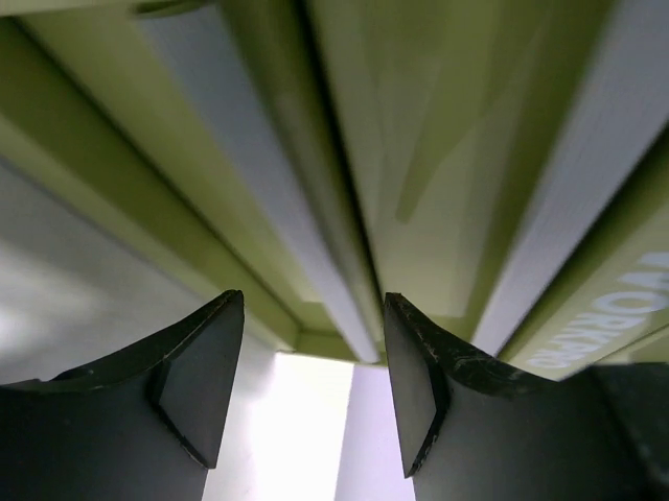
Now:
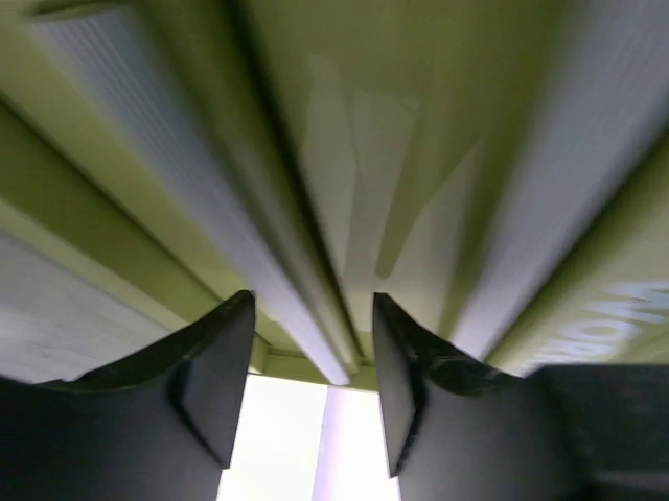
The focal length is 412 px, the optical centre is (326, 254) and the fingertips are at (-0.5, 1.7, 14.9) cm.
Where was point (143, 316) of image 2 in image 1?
[187, 290]
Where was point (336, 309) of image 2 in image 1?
[370, 288]
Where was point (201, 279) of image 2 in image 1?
[245, 257]
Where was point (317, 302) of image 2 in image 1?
[354, 280]
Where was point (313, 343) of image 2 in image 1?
[347, 320]
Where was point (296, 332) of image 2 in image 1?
[332, 305]
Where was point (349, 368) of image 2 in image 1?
[379, 346]
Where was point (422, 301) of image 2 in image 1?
[455, 276]
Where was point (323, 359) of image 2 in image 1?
[356, 336]
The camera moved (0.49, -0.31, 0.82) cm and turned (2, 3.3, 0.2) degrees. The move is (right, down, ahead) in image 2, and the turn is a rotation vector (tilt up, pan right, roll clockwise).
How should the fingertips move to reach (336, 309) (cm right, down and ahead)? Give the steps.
Match in image 1: (370, 288)
Lens distortion: small, but the shift is too small to rely on once the turn is undone
Estimated depth ≈ 16.8 cm
Right of the camera = (x - centre x) · depth / focal length = (336 - 326) · 16.8 / 412 = 0.4 cm
Down from the camera = (y - centre y) · depth / focal length = (309 - 254) · 16.8 / 412 = 2.2 cm
Offset = (right, down, depth) - fingertips = (0.4, 2.2, 16.8) - (-0.5, 1.7, 14.9) = (0.9, 0.5, 1.9) cm
Between the fingers? no
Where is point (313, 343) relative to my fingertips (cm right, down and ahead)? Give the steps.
Match in image 1: (347, 320)
Lens distortion: small
With the camera's turn undone = (347, 320) rotated by (-2, -3.3, -0.2) degrees = (324, 335)
Disparity in x = 324 - 313 = 11 px
Pixels from centre = 324 - 326 = -2 px
Depth = (focal length · move right - pixels from centre · move ahead) / disparity = (412 · 0.49 - (-2) · 0.82) / 11 = (201.88 - (-1.64)) / 11 = 203.52 / 11 = 18.5 cm
Right of the camera = (x - centre x) · depth / focal length = (313 - 326) · 18.5 / 412 = -0.6 cm
Down from the camera = (y - centre y) · depth / focal length = (343 - 254) · 18.5 / 412 = 4.0 cm
Offset = (right, down, depth) - fingertips = (-0.6, 4.0, 18.5) - (-0.5, 1.7, 14.9) = (-0.1, 2.3, 3.6) cm
Between the fingers? no
